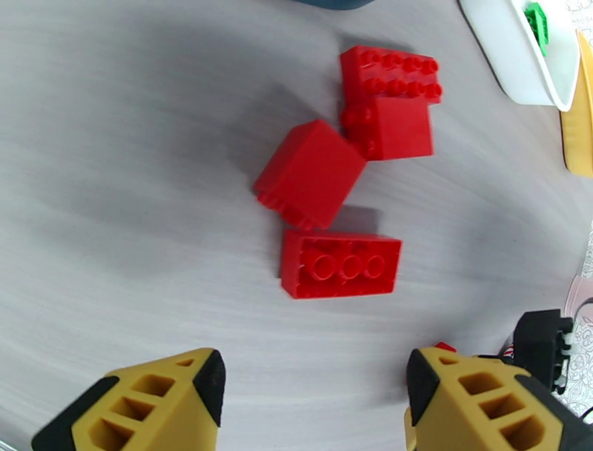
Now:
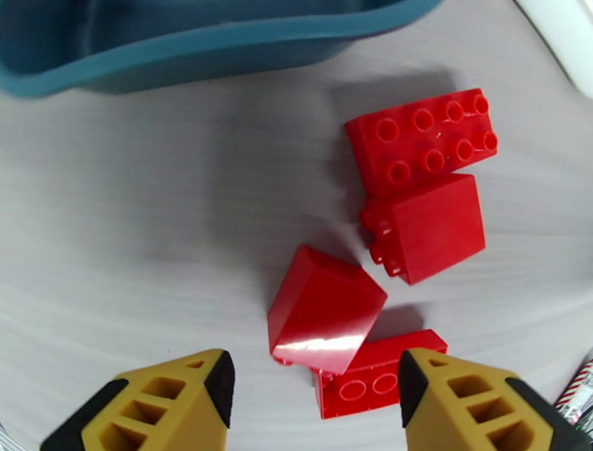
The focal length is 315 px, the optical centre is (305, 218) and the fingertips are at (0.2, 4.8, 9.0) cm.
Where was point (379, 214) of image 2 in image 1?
[363, 106]
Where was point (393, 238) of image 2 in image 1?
[372, 122]
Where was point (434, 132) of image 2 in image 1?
[403, 71]
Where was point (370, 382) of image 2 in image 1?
[339, 261]
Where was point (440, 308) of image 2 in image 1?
[389, 217]
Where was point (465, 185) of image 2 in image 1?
[423, 105]
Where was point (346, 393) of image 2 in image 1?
[318, 269]
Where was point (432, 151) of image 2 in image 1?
[401, 82]
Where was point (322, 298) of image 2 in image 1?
[320, 149]
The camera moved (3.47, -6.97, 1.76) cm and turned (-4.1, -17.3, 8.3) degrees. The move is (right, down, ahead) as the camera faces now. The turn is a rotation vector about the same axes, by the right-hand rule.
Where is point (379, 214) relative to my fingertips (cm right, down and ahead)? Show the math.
In image 1: (363, 106)
Lens distortion: small
Corrected for the turn = (363, 106) rotated by (4.1, 17.3, -8.3) degrees = (452, 51)
Disparity in y = 51 − 214 = -163 px
Pixels from centre = 51 − 218 = -167 px
Depth = (focal length × move down − pixels from centre × move ahead) / disparity = (315 × (-6.97) − (-167) × 1.76) / (-163) = (-2195.55 − (-293.92)) / (-163) = -1901.63 / (-163) = 11.7 cm
Right of the camera = (x − centre x) × depth / focal length = (379 − 305) × 11.7 / 315 = 2.7 cm
Down from the camera = (y − centre y) × depth / focal length = (214 − 218) × 11.7 / 315 = -0.1 cm
Offset = (right, down, depth) − fingertips = (2.7, -0.1, 11.7) − (0.2, 4.8, 9.0) = (2.5, -4.9, 2.7) cm
Between the fingers? no
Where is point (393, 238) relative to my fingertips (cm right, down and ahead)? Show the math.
In image 1: (372, 122)
Lens distortion: small
Corrected for the turn = (372, 122) rotated by (4.1, 17.3, -8.3) degrees = (466, 66)
Disparity in y = 66 − 238 = -172 px
Pixels from centre = 66 − 218 = -152 px
Depth = (focal length × move down − pixels from centre × move ahead) / disparity = (315 × (-6.97) − (-152) × 1.76) / (-172) = (-2195.55 − (-267.52)) / (-172) = -1928.03 / (-172) = 11.2 cm
Right of the camera = (x − centre x) × depth / focal length = (393 − 305) × 11.2 / 315 = 3.1 cm
Down from the camera = (y − centre y) × depth / focal length = (238 − 218) × 11.2 / 315 = 0.7 cm
Offset = (right, down, depth) − fingertips = (3.1, 0.7, 11.2) − (0.2, 4.8, 9.0) = (2.9, -4.1, 2.2) cm
Between the fingers? no
